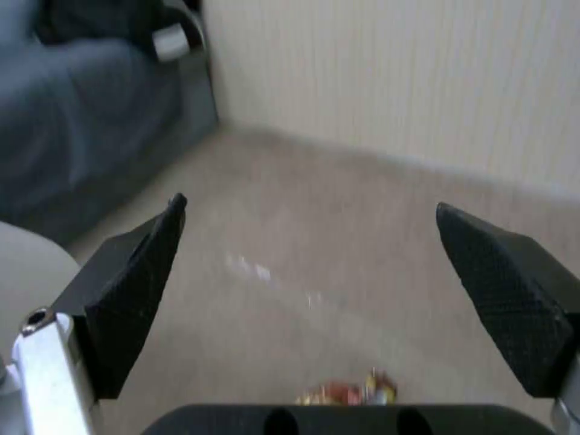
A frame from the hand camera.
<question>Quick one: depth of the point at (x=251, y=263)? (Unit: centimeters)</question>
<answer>60.2</answer>
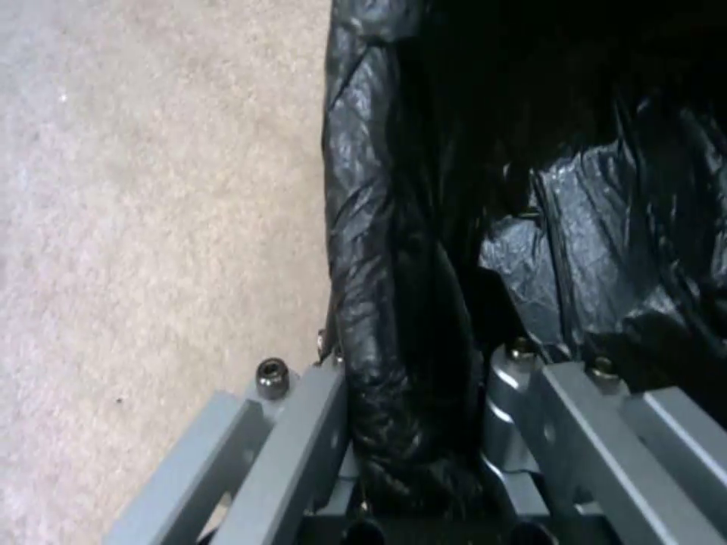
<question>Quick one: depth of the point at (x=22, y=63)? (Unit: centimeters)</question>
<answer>33.9</answer>
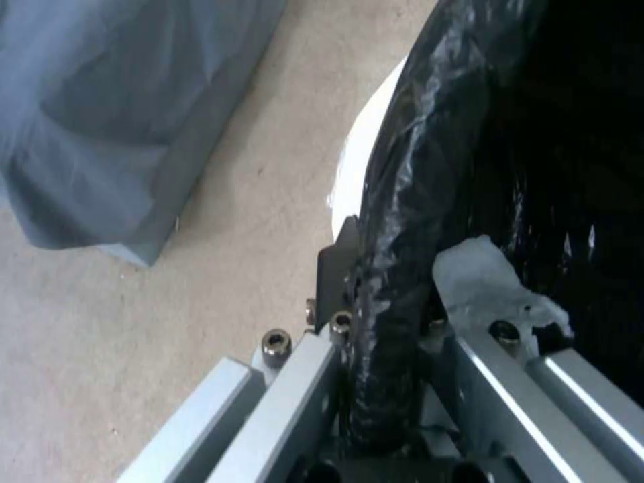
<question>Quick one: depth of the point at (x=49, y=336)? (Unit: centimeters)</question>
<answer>61.8</answer>
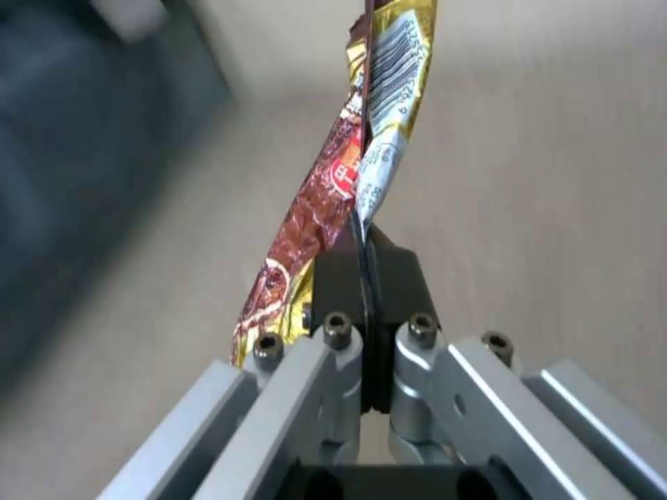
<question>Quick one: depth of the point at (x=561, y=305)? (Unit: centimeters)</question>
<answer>30.1</answer>
